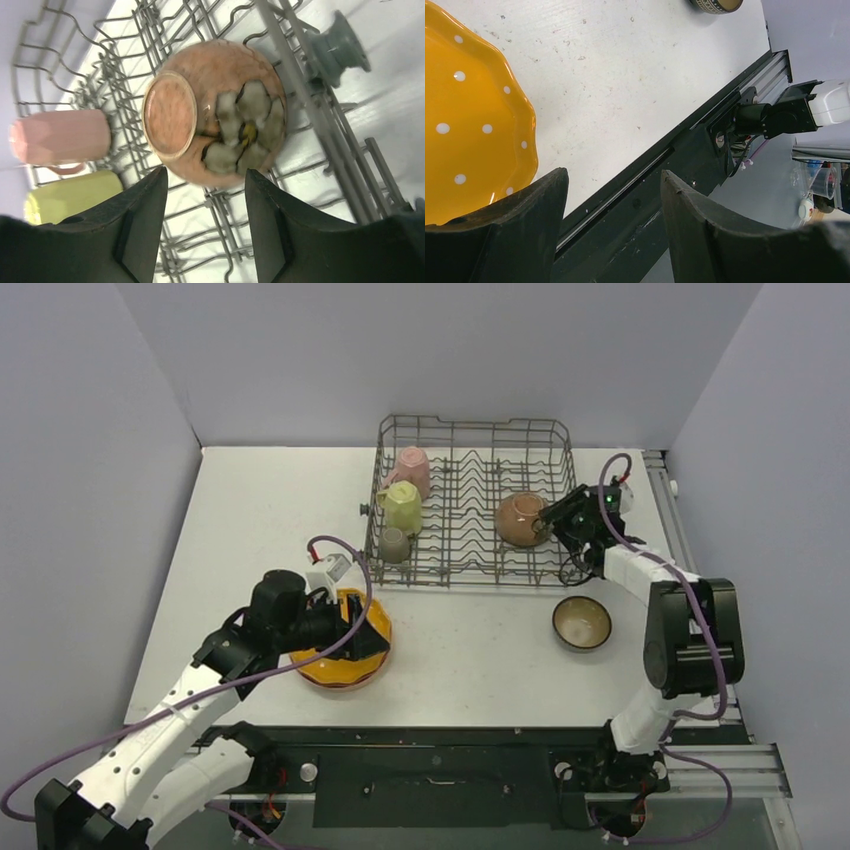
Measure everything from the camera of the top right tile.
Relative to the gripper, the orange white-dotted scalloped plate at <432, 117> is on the left.
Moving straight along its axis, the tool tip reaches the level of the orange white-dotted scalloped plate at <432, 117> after 1.9 in.
